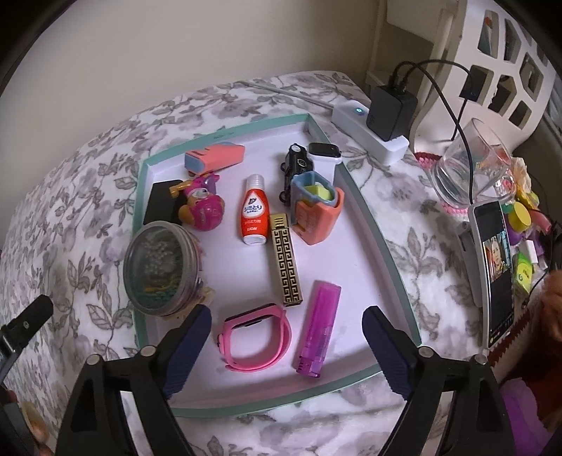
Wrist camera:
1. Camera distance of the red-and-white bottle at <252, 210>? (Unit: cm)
Close to 19.7 cm.
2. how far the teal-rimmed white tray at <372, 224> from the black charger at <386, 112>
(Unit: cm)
Looks like 13.8 cm.
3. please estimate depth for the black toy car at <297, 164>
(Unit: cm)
Somewhere near 20.6 cm.
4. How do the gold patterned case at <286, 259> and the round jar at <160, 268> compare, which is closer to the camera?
It's the round jar.
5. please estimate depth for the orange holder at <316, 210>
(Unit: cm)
Estimated at 14.8 cm.
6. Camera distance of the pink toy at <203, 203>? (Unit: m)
0.184 m, roughly.
